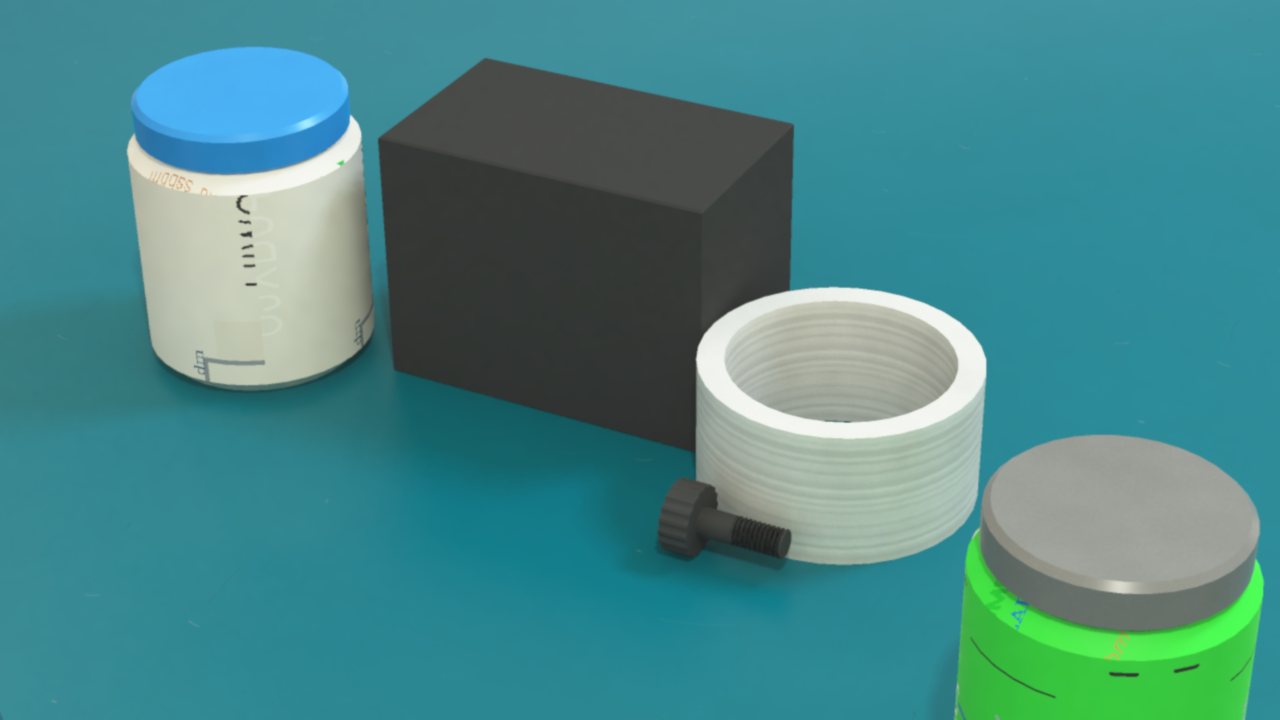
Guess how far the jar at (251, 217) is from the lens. Close to 867 millimeters.
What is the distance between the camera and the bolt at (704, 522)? 812 millimeters from the camera.
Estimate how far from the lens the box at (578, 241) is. Maybe 852 millimeters.
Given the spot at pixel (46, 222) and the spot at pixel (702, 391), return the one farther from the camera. The spot at pixel (46, 222) lies farther out.
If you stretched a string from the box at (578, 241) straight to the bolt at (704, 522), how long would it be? I'd say 107 millimeters.
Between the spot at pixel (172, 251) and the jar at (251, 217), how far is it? It comes to 34 millimeters.
